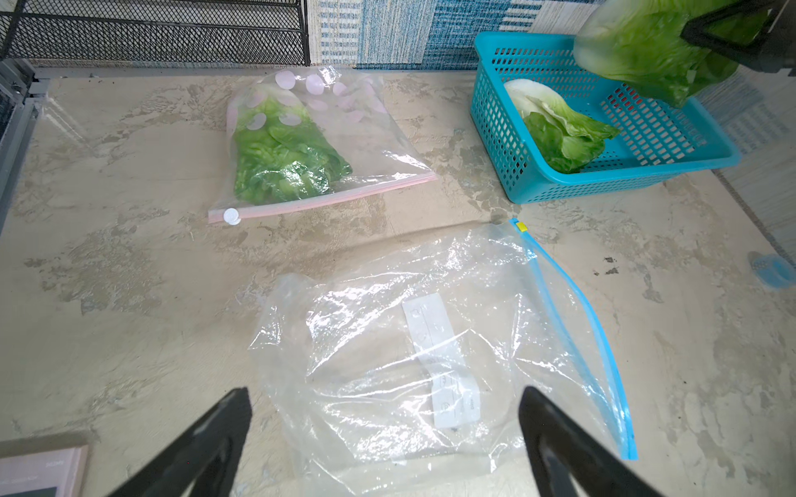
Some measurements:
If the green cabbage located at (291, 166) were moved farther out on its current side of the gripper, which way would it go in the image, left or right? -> left
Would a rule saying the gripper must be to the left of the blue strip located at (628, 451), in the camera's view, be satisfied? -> yes
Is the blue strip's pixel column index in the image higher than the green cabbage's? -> yes
